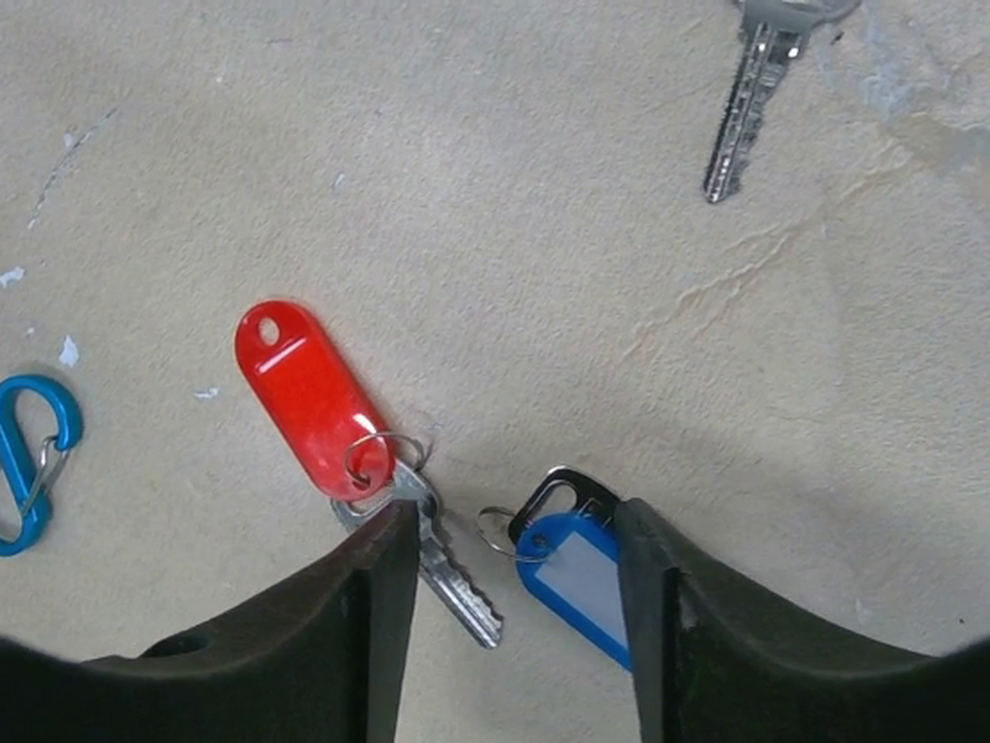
Would a 0.01 m advance of the gripper push its fingertips past the spot where they're even with the red-tagged key at (298, 375)?
(a) Yes
(b) No
(b) No
Judging by the camera view, is the blue clip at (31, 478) within 0.09 m of the gripper's fingertips, straight-line?
(a) Yes
(b) No
(b) No
To put the red-tagged key at (298, 375) where the blue-tagged key at (571, 577) is, should it go right or left in the photo?
(a) right
(b) left
(a) right
With respect to the image's vertical axis, is the blue-tagged key at (571, 577) displaced down or up from the red-tagged key at (298, 375)?
(a) up
(b) down
(b) down
